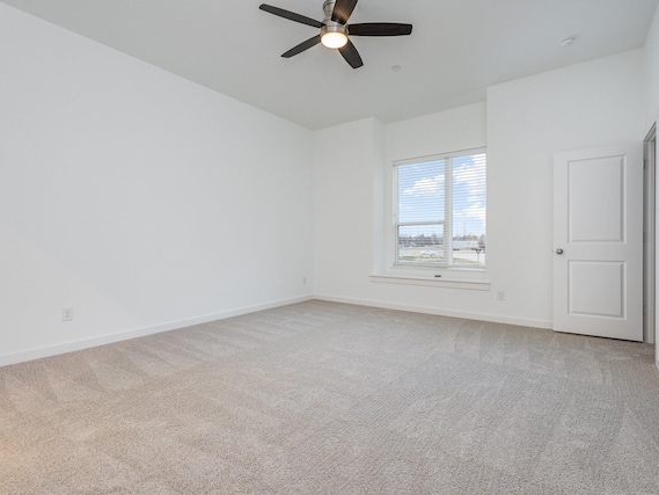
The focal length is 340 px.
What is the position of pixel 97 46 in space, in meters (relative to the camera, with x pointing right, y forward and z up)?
(-2.23, 3.32, 1.94)

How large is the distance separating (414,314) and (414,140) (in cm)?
264

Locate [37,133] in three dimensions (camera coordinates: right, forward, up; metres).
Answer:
(-2.52, 2.97, 0.98)

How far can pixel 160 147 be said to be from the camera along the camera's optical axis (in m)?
3.84

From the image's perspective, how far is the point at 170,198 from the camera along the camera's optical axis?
3940 millimetres

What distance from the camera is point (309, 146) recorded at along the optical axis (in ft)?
19.4

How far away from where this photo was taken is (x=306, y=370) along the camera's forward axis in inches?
106

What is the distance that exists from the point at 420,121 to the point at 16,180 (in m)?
4.82

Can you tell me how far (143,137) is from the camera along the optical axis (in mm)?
3685

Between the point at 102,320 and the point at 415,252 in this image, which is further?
the point at 415,252

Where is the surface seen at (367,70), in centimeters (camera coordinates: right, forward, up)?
(43, 381, 197)

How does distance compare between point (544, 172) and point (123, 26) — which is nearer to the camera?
point (123, 26)

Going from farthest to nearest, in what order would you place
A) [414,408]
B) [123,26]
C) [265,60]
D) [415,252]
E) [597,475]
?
1. [415,252]
2. [265,60]
3. [123,26]
4. [414,408]
5. [597,475]

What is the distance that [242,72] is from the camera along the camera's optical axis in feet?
12.8

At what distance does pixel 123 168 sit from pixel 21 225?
3.33ft

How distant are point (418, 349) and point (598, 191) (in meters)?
2.50

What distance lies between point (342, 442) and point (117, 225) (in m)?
3.07

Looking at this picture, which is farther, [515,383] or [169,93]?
[169,93]

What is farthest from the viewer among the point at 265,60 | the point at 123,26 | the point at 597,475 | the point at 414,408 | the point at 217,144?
the point at 217,144

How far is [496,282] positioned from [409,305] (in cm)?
122

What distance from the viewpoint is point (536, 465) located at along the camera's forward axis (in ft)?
5.04

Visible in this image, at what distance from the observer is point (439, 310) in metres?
4.65

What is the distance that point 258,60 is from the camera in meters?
3.64
